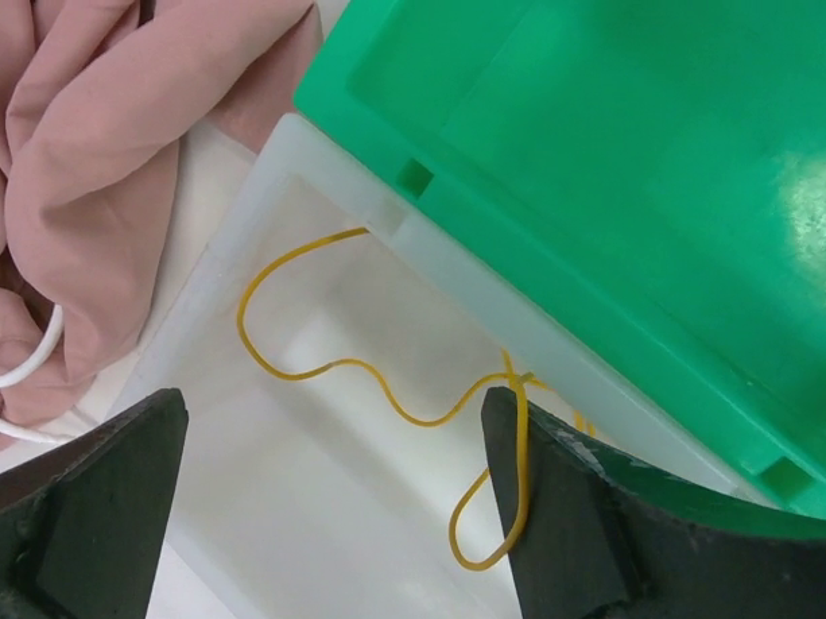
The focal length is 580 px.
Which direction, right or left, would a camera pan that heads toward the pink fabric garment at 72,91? Left.
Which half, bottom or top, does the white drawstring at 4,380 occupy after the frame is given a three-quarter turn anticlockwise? Top.
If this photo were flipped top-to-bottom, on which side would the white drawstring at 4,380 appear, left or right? Left.
